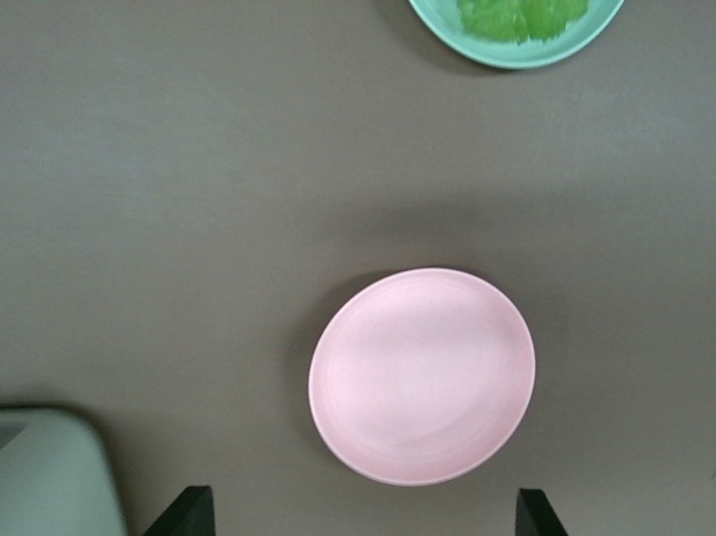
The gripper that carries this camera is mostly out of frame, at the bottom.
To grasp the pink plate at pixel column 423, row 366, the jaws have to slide right.
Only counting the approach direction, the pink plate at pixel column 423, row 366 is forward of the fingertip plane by 299 millimeters.
